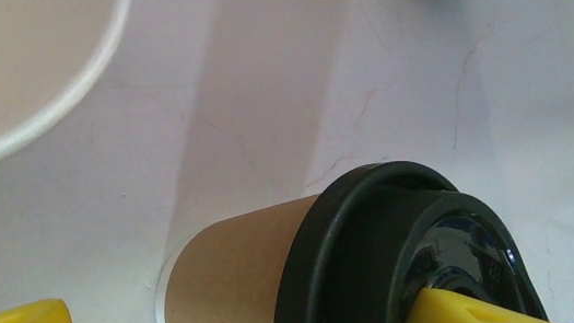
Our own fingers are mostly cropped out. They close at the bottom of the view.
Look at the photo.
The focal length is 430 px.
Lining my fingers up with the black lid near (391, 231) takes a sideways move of 3 centimetres to the right.
